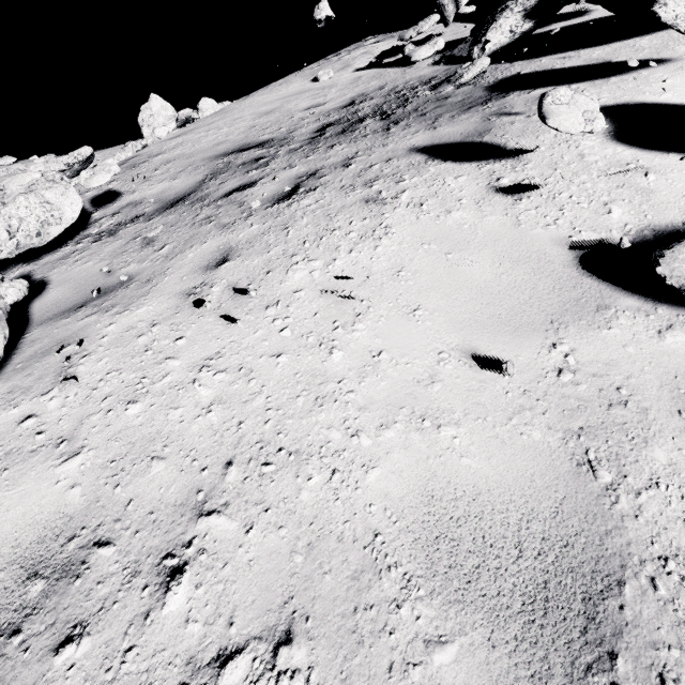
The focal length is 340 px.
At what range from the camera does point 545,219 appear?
266cm

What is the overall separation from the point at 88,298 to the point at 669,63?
7018 mm

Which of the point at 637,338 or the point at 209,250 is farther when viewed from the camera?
the point at 209,250

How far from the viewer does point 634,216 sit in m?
2.54

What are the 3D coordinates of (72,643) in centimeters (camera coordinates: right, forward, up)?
(-98, 125, -110)

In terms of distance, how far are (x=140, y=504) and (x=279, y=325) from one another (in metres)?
1.28

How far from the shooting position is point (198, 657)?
1179 mm

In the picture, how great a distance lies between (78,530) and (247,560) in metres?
0.82

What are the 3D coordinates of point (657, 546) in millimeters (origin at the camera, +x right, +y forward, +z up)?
(1150, 1250, -744)

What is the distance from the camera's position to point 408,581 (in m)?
1.26

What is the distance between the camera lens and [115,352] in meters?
2.39

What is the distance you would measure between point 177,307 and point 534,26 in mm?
8003

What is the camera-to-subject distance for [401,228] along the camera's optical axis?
286 centimetres

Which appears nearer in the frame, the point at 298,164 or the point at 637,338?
the point at 637,338

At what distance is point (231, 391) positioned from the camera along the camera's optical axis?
6.61 ft

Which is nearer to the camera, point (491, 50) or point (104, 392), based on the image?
point (104, 392)

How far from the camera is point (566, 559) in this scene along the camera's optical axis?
125 cm

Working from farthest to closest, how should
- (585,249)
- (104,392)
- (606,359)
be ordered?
(585,249) → (104,392) → (606,359)

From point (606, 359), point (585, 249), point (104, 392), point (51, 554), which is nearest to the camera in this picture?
point (51, 554)

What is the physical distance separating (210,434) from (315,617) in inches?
38.7

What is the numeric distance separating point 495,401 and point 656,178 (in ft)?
8.48

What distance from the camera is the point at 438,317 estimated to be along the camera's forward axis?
88.8 inches

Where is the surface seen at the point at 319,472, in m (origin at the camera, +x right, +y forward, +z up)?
(-0.11, 1.60, -0.61)
